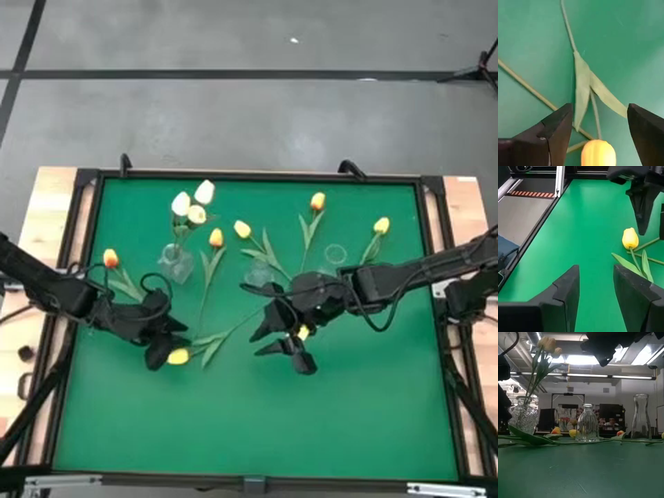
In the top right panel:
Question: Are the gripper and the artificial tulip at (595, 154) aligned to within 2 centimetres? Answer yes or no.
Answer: no

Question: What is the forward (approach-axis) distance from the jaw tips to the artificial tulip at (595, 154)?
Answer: That'd be 0.6 centimetres.

